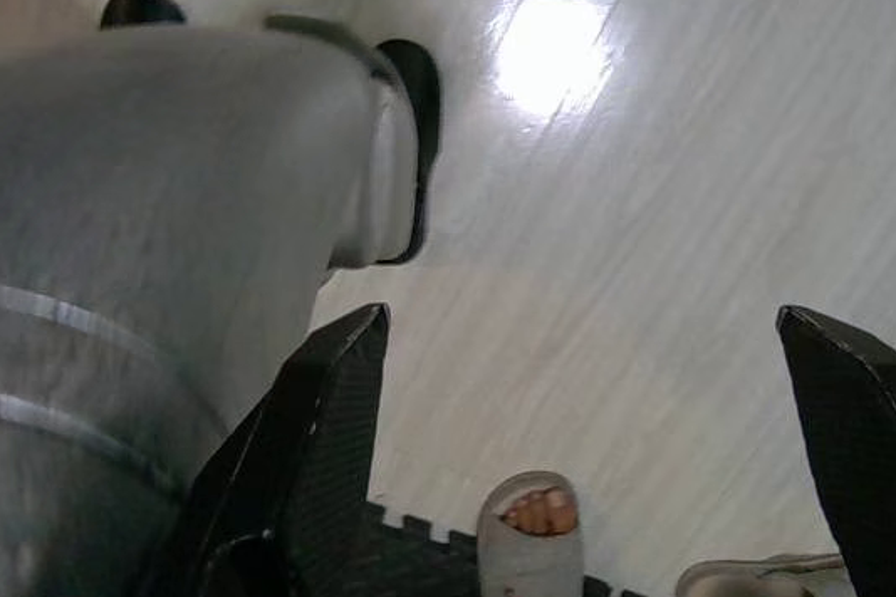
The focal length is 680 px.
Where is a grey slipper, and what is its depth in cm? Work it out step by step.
Position in the image: (531, 557)
Edge pixels: (478, 560), (580, 552)
Size in pixels = √((580 − 478)² + (560 − 552)²) = 102 px
Physical size ≈ 10.3 cm
Distance from the camera = focal length × physical size / size in pixels = 680 × 10.3 / 102 = 68.7 cm
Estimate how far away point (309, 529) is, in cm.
7.3
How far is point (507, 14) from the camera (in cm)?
53.2
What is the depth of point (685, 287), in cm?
60.5
